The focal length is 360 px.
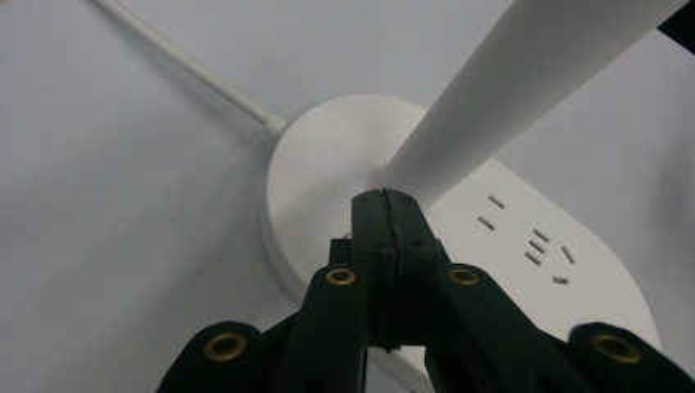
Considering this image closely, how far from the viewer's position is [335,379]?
4.8cm

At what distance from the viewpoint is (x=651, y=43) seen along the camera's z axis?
1.021 feet

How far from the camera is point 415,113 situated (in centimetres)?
16.1

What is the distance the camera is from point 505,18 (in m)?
0.07

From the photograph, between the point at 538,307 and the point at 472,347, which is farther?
the point at 538,307

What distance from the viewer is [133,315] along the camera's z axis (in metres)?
0.13

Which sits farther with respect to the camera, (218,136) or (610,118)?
(610,118)

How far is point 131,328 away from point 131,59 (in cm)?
12.0

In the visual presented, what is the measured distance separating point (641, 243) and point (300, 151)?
0.21 meters

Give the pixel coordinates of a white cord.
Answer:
(190, 64)

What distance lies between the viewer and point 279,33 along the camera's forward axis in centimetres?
19.8

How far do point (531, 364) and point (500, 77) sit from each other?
54 millimetres

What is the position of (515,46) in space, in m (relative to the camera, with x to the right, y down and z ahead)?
(0.032, -0.029, 0.068)

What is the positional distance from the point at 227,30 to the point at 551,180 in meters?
0.20

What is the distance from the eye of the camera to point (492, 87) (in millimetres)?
76

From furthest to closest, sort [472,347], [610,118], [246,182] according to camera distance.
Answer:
[610,118]
[246,182]
[472,347]

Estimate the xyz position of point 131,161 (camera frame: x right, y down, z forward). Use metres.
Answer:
(-0.089, -0.015, 0.146)

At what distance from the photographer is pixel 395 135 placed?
5.99 inches
